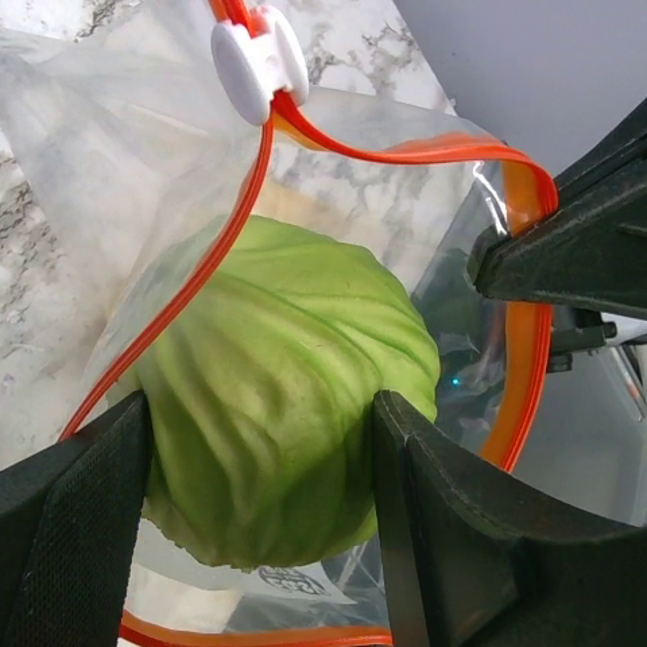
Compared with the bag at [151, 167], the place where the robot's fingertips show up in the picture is lower.
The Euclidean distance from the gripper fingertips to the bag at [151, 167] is 10.6 inches.
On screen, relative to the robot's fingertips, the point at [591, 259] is higher.
